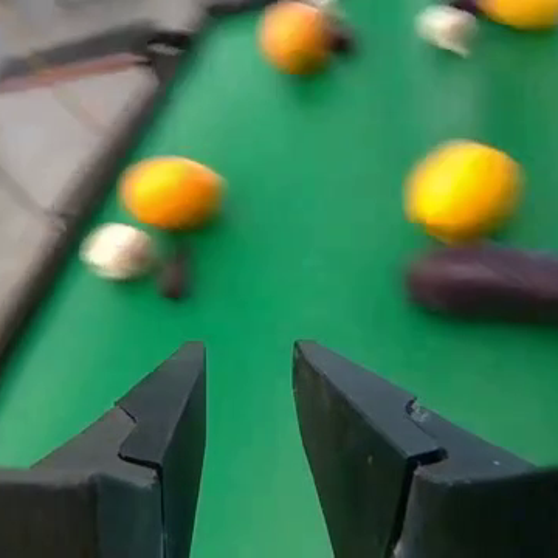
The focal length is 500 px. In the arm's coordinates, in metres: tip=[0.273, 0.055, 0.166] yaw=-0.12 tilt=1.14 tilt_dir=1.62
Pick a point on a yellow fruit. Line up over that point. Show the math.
Yellow fruit: pixel (462, 185)
Where the gripper would land: below the picture
Gap right in the picture ≈ 0.104 m
Gap up in the picture ≈ 0.184 m
Picture right, in the arm's axes = (cos(yaw), sin(yaw)) = (cos(-0.12), sin(-0.12)) = (0.993, -0.120)
Picture up, in the arm's axes = (-sin(yaw), cos(yaw)) = (0.120, 0.993)
Move = gap right × picture right + gap up × picture up = 0.104 × (0.993, -0.120) + 0.184 × (0.120, 0.993) = (0.125, 0.170) m
Target = tip + move = (0.273, 0.055) + (0.125, 0.170) = (0.398, 0.225) m
Distance to move = √(0.125² + 0.170²) = 0.211 m
Lined up to begin with (within 0.02 m)? 0.211 ≥ 0.02, so no
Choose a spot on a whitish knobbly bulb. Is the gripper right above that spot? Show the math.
Whitish knobbly bulb: pixel (118, 248)
Where the gripper would land: below the picture
Gap right in the picture ≈ -0.134 m
Gap up in the picture ≈ 0.229 m
Picture right, in the arm's axes = (cos(yaw), sin(yaw)) = (cos(-0.12), sin(-0.12)) = (0.993, -0.120)
Picture up, in the arm's axes = (-sin(yaw), cos(yaw)) = (0.120, 0.993)
Move = gap right × picture right + gap up × picture up = -0.134 × (0.993, -0.120) + 0.229 × (0.120, 0.993) = (-0.106, 0.243) m
Target = tip + move = (0.273, 0.055) + (-0.106, 0.243) = (0.167, 0.298) m
Distance to move = √((-0.106)² + 0.243²) = 0.265 m
Lined up (within 0.02 m)? 0.265 ≥ 0.02, so no
